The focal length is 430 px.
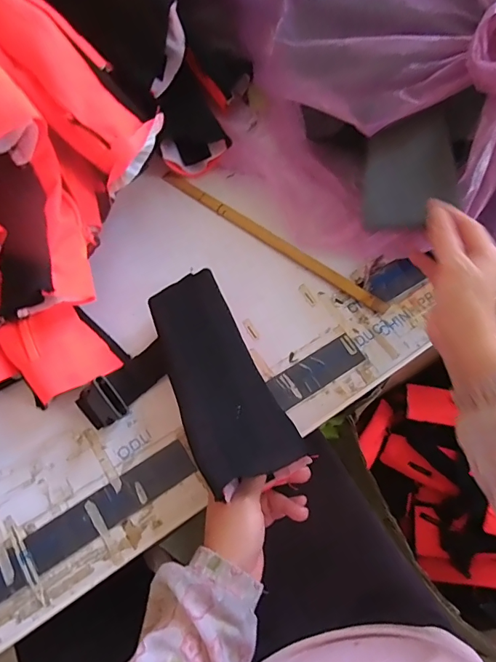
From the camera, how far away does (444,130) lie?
464mm

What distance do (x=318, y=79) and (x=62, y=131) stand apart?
28.2cm

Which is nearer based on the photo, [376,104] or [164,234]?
[376,104]

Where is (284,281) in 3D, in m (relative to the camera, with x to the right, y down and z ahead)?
(0.044, -0.060, 0.527)

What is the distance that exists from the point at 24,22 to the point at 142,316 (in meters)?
0.304

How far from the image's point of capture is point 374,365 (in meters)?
0.490

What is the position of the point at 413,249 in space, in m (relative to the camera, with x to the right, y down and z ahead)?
(0.177, -0.087, 0.461)

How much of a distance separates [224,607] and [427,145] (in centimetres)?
47.6

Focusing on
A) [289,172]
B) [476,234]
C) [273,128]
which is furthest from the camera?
[273,128]

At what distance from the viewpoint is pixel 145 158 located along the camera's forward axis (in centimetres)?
47.4

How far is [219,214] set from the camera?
0.564 m

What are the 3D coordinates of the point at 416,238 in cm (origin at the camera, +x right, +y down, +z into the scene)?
(17.8, -9.8, 45.6)

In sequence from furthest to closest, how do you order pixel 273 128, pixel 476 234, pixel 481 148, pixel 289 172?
pixel 273 128 → pixel 289 172 → pixel 481 148 → pixel 476 234

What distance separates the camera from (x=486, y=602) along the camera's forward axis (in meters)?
0.841

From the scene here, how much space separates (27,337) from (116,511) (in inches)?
7.77

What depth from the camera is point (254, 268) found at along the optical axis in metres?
0.530

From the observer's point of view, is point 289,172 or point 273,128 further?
point 273,128

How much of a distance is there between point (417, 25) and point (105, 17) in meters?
0.358

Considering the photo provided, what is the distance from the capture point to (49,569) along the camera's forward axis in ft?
1.340

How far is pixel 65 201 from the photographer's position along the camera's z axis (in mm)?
461

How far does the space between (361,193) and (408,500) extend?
0.747 m

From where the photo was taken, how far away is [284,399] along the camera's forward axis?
1.544ft

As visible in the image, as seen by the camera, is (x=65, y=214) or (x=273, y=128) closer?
(x=65, y=214)
